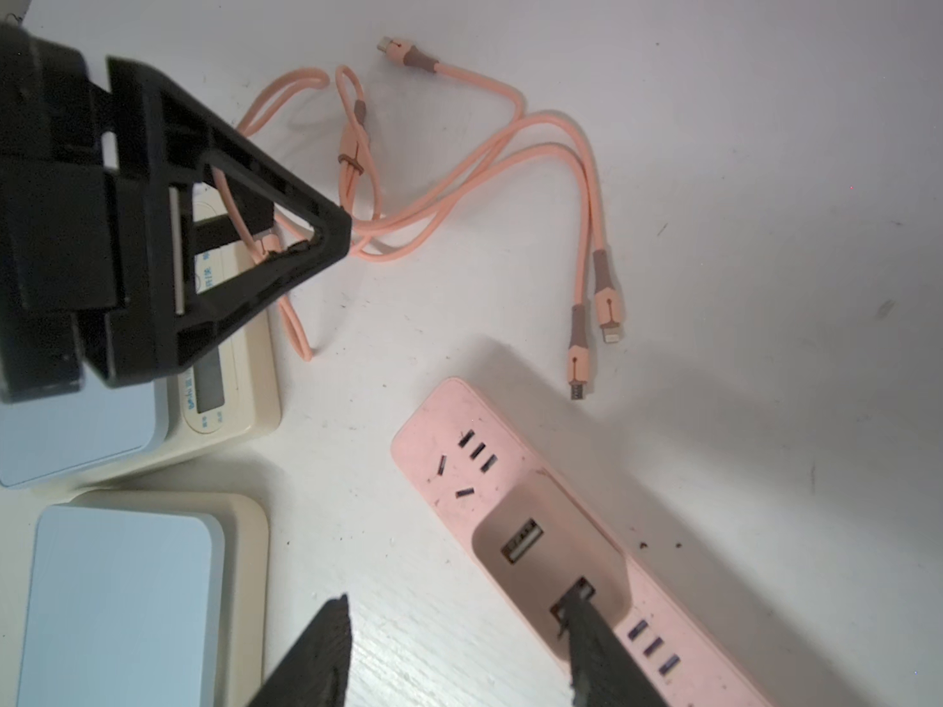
side-to-side offset of the pink power strip seen at (526, 528) from fingertips
A: right: 2.6 centimetres
B: left: 2.6 centimetres
Answer: A
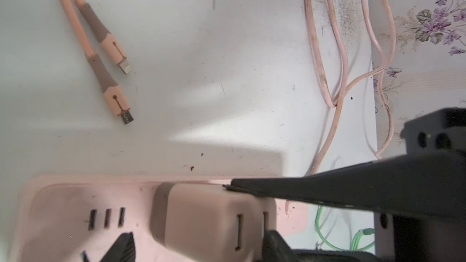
side-to-side offset of the pink power strip seen at (76, 211) from fingertips
A: left: 5.0 centimetres
B: right: 5.0 centimetres
Answer: A
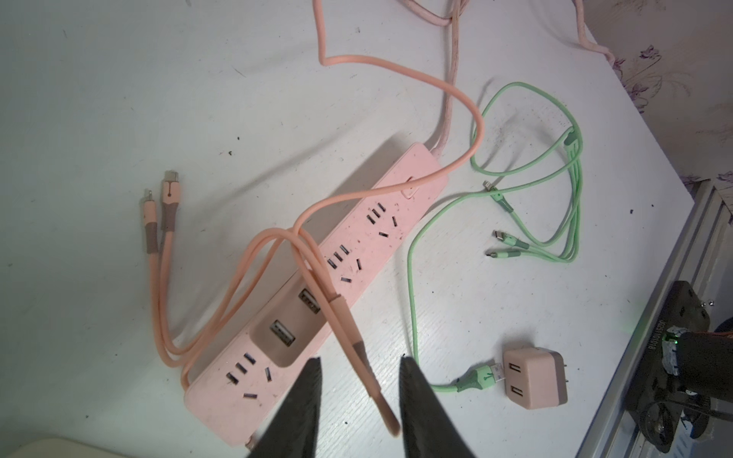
side-to-side offset of the charging adapter seen at (533, 366) from fingertips
A: left: 14.8 centimetres
B: right: 14.8 centimetres
Answer: B
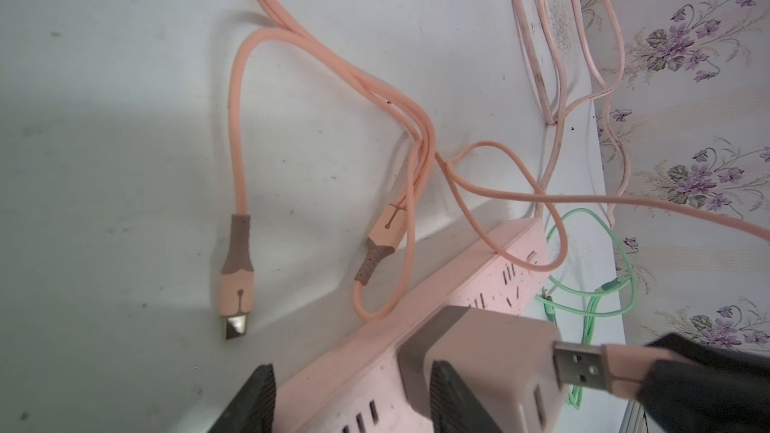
side-to-side offset of the pink power strip seen at (349, 430) from fingertips
Answer: Left: 0.2 centimetres
